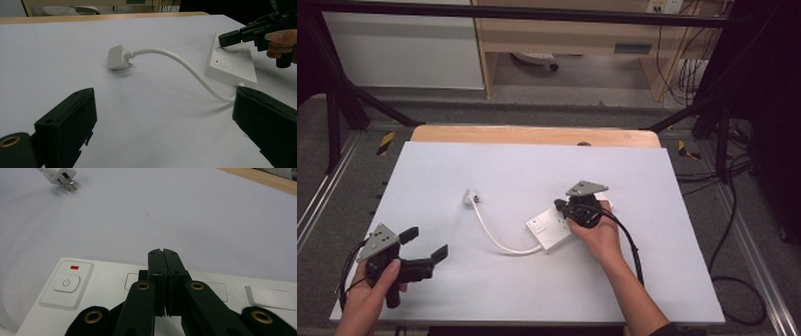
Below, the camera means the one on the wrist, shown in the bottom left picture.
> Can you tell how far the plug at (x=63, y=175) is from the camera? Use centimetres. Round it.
approx. 21 cm
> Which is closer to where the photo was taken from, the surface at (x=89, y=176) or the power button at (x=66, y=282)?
the power button at (x=66, y=282)
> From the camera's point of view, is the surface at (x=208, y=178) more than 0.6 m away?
nope
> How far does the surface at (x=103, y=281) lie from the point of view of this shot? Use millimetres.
approx. 115 mm
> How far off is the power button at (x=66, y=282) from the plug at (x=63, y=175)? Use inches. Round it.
approx. 7 in
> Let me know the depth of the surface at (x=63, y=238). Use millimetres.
approx. 176 mm
